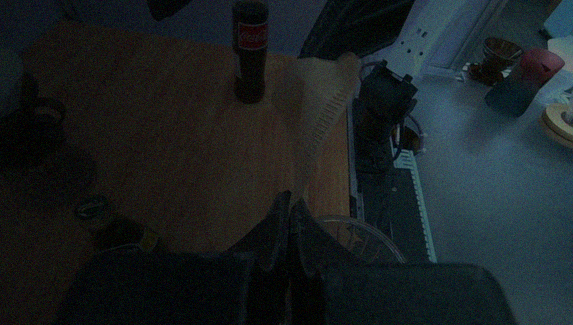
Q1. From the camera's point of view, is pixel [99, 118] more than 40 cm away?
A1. Yes.

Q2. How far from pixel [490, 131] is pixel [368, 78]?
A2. Somewhere around 35.8 cm.

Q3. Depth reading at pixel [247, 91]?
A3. Estimated at 58.2 cm.

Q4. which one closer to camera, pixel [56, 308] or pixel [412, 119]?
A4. pixel [56, 308]

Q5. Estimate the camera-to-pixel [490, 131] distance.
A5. 64.1 cm.

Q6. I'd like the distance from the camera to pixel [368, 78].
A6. That's 48.0 cm.

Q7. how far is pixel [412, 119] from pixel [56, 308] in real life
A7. Estimated: 66.3 cm.

